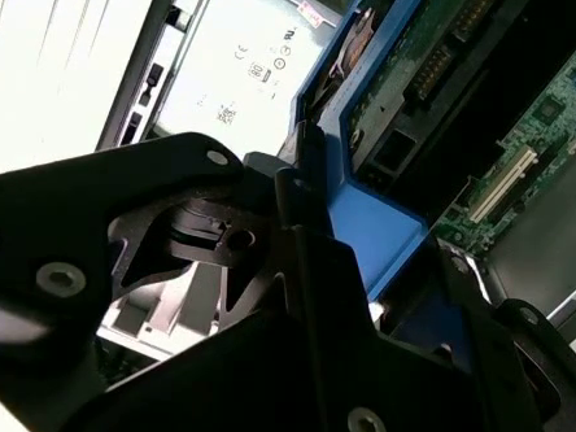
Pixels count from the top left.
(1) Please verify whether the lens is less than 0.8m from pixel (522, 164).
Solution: yes
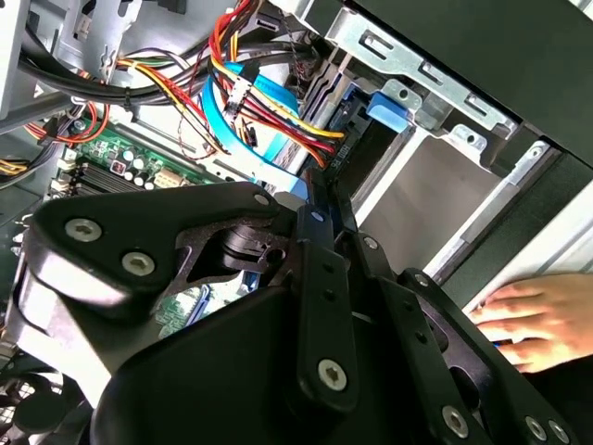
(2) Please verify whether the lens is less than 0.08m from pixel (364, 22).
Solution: no
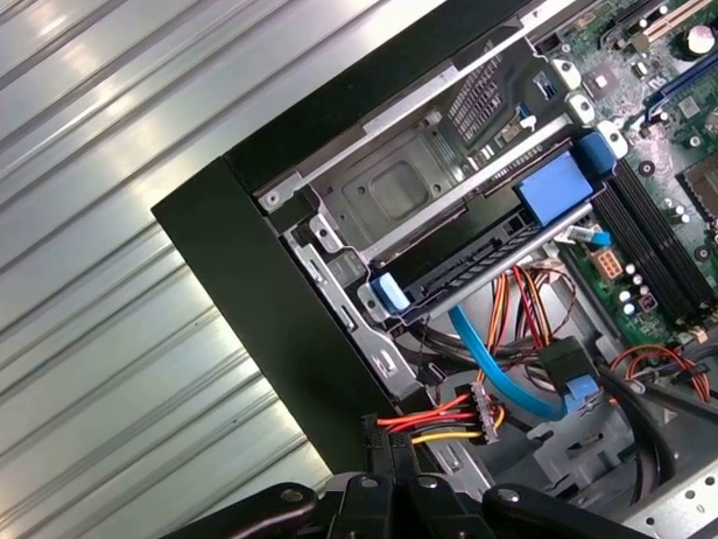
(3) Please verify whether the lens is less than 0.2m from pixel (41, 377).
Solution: no
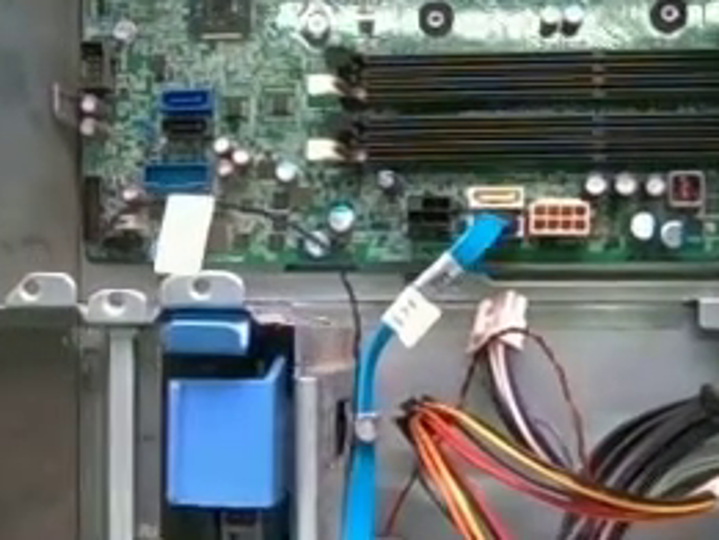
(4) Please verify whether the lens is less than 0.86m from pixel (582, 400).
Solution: yes
